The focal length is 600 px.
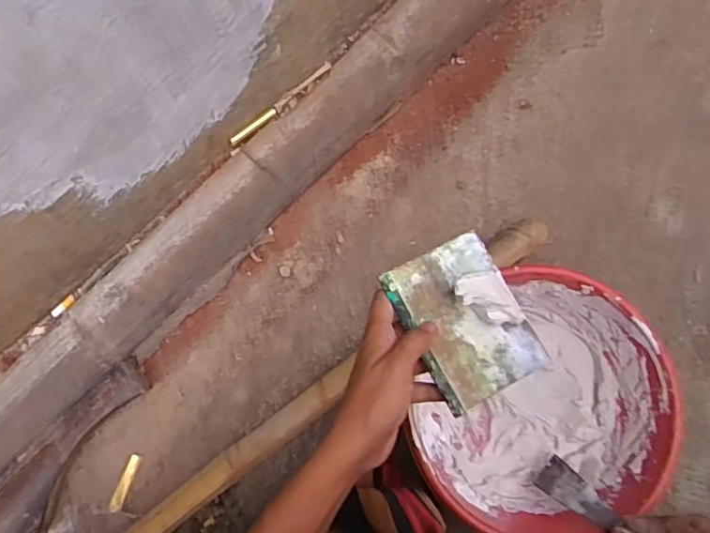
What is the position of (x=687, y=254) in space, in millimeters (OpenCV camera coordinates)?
(387, -14, 723)

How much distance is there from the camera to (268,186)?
626 millimetres

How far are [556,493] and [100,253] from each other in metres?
0.514

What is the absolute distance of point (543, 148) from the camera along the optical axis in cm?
72.6

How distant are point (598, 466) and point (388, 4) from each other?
0.546m

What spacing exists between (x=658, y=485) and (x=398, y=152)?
42.9cm

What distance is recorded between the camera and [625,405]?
0.650 m

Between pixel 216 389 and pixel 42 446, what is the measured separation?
7.01 inches

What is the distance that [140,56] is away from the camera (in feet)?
1.361

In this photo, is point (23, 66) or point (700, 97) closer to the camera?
point (23, 66)

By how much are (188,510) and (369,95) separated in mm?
460

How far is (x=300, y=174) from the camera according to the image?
0.648 m

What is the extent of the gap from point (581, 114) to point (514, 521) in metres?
0.464

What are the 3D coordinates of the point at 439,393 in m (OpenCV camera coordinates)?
(0.063, 0.095, 0.456)

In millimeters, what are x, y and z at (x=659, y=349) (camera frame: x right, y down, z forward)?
(295, 81, 601)

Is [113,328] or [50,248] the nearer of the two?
[50,248]

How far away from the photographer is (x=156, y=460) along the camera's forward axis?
0.639 metres

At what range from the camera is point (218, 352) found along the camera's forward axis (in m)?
0.655

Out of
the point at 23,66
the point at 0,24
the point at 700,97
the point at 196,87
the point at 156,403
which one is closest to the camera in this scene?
the point at 0,24

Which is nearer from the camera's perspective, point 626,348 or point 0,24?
point 0,24

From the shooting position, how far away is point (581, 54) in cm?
74.8

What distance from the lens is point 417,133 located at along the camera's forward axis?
709 mm

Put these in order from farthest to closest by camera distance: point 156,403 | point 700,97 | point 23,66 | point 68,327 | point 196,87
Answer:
1. point 700,97
2. point 156,403
3. point 68,327
4. point 196,87
5. point 23,66
